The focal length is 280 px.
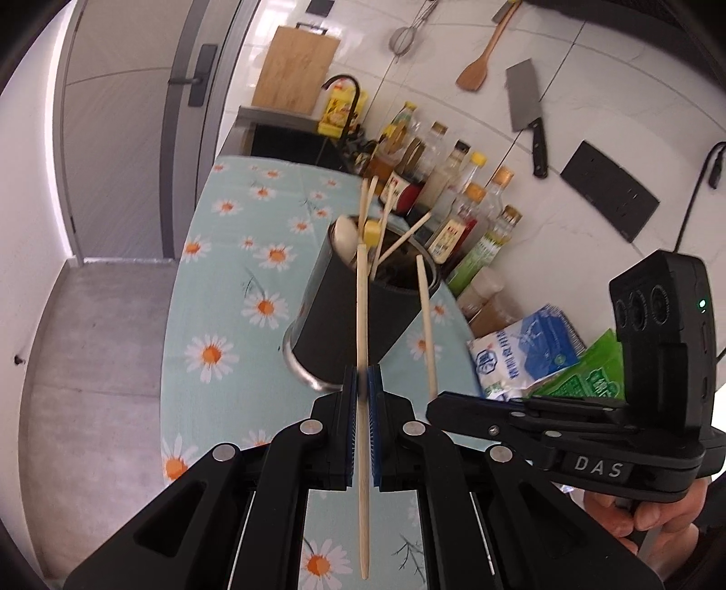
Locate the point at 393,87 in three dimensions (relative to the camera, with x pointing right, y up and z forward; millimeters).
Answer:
(111, 839, 849)

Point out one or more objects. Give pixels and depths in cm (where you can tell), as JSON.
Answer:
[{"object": "wooden spatula", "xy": [477, 68]}, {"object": "black utensil cup", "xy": [345, 318], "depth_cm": 23.0}, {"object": "cleaver", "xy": [529, 114], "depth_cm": 38.4}, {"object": "cutting board", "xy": [295, 68], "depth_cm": 77.4}, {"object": "daisy-print tablecloth", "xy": [218, 318], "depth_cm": 31.0}, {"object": "cream spoon", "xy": [347, 241], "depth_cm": 22.7}]

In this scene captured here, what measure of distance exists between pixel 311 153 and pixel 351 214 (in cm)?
63.6

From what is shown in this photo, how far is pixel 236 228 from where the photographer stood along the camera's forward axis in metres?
0.43

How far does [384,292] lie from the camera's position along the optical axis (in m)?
0.20

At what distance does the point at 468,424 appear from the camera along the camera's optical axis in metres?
0.13

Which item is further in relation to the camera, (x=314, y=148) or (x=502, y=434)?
(x=314, y=148)

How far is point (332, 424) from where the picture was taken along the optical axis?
8.6cm

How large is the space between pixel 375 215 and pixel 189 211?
41.87 inches

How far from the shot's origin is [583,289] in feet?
1.14

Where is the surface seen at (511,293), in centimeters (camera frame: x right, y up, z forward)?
(27.7, 1.9, 47.9)

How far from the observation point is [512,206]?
1.398ft

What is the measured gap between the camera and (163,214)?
3.594ft

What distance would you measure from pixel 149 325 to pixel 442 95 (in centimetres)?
152.9

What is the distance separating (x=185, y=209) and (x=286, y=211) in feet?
3.29

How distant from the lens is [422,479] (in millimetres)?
65

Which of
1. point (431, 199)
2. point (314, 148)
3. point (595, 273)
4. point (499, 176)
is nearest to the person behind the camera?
point (595, 273)

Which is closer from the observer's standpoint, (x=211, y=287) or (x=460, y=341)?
(x=211, y=287)
